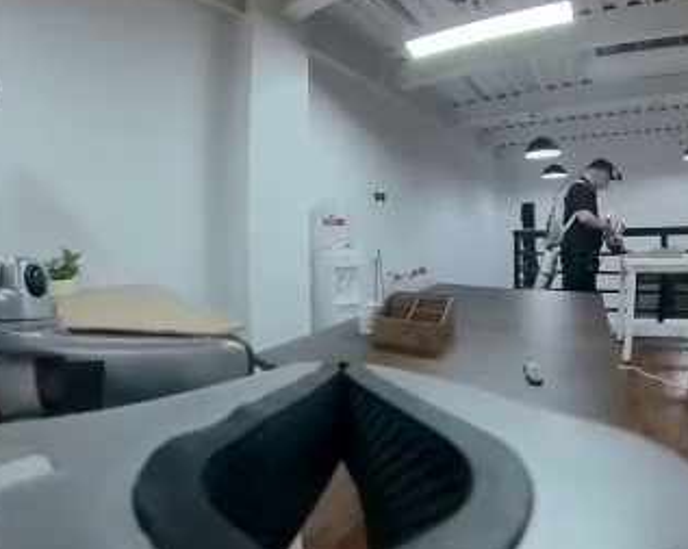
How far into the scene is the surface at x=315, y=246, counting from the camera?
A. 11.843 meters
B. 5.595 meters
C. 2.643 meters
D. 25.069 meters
C. 2.643 meters
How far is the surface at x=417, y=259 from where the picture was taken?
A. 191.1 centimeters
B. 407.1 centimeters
B. 407.1 centimeters
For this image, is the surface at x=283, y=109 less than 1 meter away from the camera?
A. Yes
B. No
B. No
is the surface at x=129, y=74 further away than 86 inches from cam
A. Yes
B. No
B. No
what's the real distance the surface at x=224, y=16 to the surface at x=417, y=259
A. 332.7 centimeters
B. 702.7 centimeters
A. 332.7 centimeters
